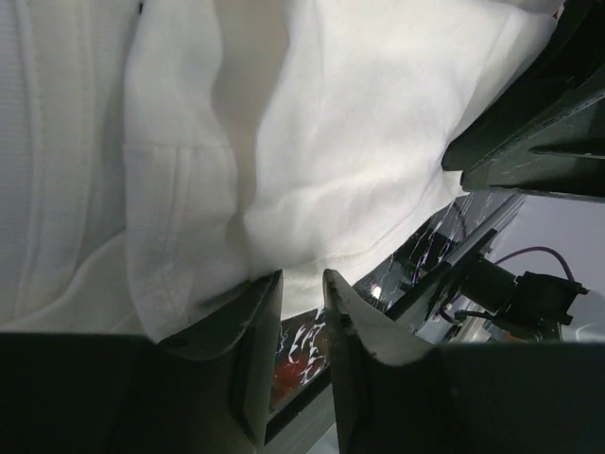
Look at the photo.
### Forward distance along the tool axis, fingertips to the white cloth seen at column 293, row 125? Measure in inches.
Roughly 0.8in

